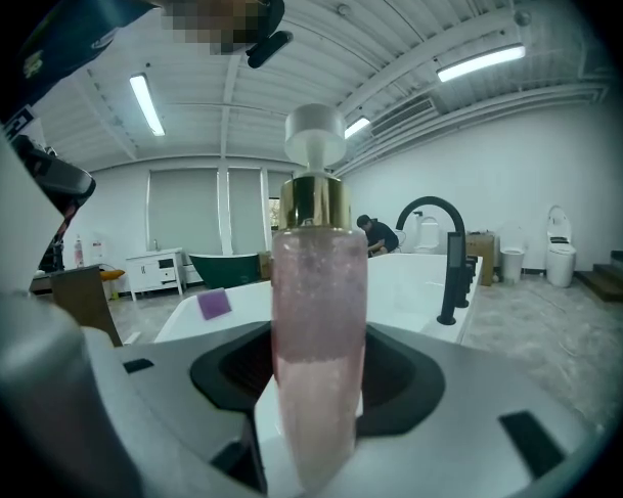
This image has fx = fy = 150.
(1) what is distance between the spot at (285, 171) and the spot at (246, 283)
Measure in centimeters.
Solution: 294.4 cm
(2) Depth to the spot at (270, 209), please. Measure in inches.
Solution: 147.8 in
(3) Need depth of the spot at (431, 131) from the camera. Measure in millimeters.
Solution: 1864 mm
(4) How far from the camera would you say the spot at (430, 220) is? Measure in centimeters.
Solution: 247.1 cm
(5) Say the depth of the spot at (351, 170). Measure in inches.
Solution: 157.1 in
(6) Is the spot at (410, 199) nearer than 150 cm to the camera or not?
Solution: No
